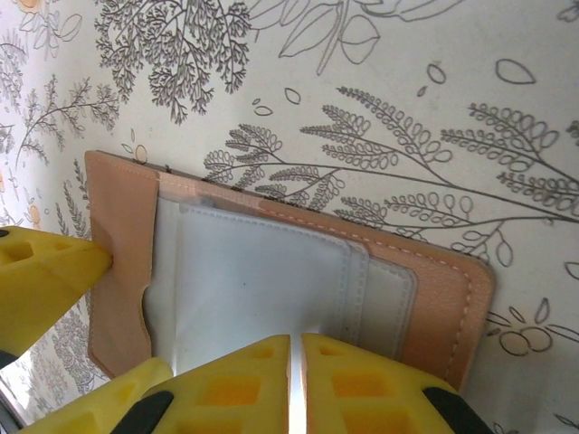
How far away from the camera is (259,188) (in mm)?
101

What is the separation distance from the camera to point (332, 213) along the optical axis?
8.8 cm

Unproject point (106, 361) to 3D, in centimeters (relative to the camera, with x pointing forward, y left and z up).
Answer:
(18.1, 9.6, -7.5)

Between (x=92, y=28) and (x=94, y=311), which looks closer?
(x=92, y=28)

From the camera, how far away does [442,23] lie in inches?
2.61

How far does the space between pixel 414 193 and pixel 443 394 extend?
0.039 metres

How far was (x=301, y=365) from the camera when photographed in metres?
0.094

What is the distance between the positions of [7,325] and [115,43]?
115mm

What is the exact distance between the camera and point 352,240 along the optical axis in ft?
0.278

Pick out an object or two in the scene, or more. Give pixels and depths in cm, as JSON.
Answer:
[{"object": "wallet", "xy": [452, 308], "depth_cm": 7.3}, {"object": "white pocket", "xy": [263, 281], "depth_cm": 10.2}]

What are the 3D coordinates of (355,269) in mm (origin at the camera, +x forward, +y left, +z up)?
(85, -15, -13)

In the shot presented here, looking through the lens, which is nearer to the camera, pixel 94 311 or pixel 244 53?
pixel 244 53

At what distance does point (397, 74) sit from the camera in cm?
7.3

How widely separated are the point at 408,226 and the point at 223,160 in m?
0.058

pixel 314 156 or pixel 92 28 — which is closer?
pixel 314 156

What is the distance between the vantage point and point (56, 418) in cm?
9.3

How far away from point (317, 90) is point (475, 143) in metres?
0.038

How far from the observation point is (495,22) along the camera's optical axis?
6.2cm
